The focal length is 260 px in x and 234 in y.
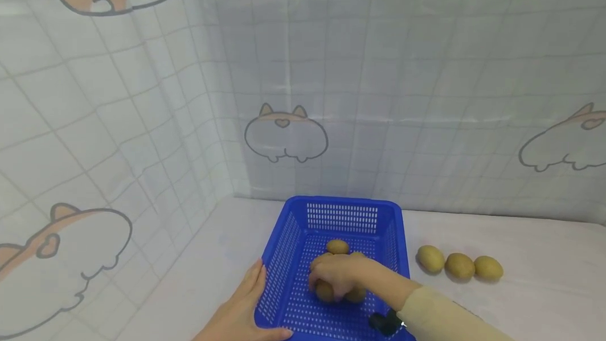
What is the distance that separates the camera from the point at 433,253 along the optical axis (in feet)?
1.79

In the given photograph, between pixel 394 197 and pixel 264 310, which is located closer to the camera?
pixel 264 310

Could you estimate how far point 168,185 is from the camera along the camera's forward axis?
0.56 meters

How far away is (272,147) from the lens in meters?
0.67

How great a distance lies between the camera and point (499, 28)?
0.43m

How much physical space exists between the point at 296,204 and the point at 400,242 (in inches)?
9.92

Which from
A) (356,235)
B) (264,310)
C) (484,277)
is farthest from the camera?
(356,235)

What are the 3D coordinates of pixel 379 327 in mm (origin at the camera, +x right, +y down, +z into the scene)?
(112, 256, 375)

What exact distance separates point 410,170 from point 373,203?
12.6 centimetres

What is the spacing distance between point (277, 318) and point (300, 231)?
0.736 feet

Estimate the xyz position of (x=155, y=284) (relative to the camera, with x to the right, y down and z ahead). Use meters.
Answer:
(-0.326, 0.279, 0.574)

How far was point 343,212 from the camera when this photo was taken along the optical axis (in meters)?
0.64

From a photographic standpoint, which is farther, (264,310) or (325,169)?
(325,169)

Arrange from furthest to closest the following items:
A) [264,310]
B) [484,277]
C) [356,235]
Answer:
[356,235], [484,277], [264,310]

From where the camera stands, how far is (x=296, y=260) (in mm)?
592

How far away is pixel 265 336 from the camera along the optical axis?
0.36 m

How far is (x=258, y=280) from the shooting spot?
440mm

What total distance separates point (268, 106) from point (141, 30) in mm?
259

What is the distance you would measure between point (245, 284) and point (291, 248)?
0.572ft

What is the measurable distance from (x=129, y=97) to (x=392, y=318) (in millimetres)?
547

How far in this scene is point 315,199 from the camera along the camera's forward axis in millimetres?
635

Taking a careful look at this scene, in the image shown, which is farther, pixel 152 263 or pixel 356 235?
pixel 356 235

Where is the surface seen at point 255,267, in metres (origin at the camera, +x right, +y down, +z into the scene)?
(-0.087, 0.194, 0.470)
